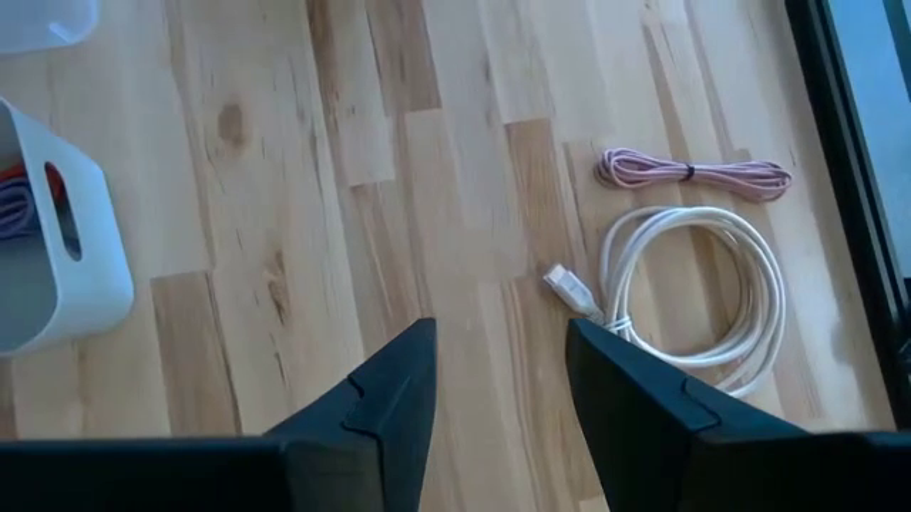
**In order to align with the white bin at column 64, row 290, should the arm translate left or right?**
left

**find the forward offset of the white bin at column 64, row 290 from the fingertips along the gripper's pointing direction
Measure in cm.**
roughly 11.6 cm

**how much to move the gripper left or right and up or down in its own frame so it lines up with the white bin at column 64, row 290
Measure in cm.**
21.5 cm to the left; 4.2 cm down

